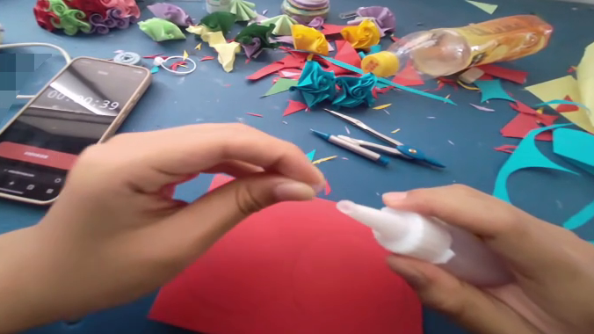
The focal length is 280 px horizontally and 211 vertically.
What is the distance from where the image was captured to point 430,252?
0.130m

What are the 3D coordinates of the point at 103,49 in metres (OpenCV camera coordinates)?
(-0.195, -0.152, 0.228)

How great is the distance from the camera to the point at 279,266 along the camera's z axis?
196mm

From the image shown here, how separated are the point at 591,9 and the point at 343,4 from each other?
0.410 meters

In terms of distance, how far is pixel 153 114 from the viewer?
22.0 cm

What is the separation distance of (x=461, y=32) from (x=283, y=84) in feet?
0.580

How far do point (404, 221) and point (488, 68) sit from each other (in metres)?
0.309

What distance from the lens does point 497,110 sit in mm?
301

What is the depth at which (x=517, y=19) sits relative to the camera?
27.3 cm

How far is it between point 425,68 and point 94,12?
36.2 centimetres

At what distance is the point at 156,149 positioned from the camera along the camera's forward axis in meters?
0.081

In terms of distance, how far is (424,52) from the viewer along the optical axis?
1.048ft

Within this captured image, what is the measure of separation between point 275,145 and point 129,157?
45mm

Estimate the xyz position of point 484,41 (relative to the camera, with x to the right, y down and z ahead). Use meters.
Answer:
(0.175, -0.154, 0.255)

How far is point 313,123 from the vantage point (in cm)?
24.8

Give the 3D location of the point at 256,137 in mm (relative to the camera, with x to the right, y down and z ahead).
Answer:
(-13, -13, 91)

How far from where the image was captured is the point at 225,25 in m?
0.250
